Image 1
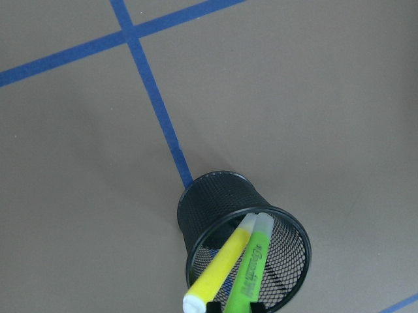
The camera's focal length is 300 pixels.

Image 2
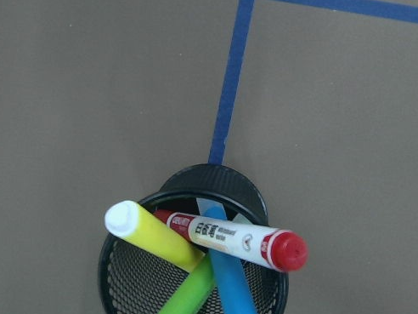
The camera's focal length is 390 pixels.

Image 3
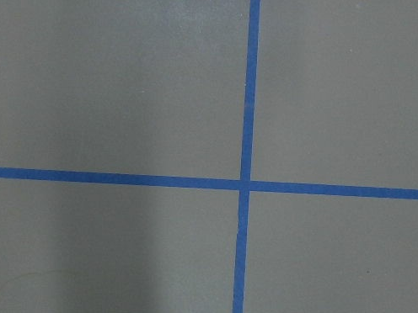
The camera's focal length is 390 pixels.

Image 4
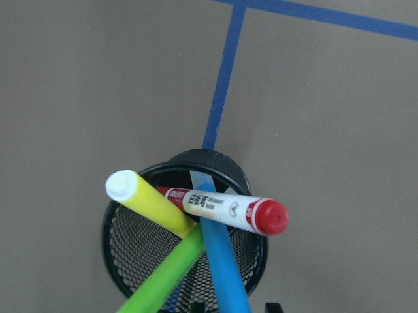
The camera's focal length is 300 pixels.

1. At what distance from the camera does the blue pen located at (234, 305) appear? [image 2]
The camera is separated from the blue pen located at (234, 305) by 6.5 inches.
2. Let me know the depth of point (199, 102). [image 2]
Point (199, 102) appears at a camera distance of 10.6 inches.
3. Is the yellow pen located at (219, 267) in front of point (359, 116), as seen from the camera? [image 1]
Yes
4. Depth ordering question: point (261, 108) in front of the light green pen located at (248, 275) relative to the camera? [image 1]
No
